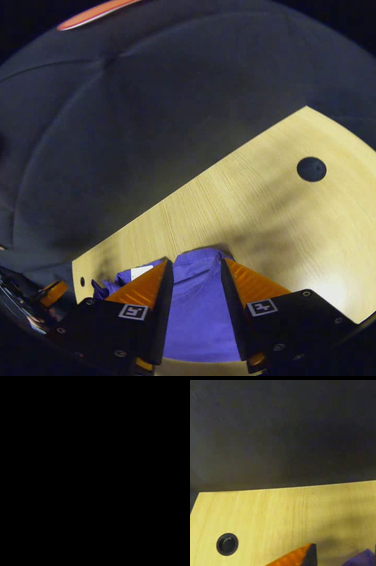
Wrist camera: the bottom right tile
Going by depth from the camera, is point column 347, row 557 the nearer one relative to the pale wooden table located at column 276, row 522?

yep

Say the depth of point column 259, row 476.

about 37.8 cm

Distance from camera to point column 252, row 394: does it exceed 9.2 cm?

yep

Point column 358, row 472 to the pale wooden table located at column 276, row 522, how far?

about 19.8 cm

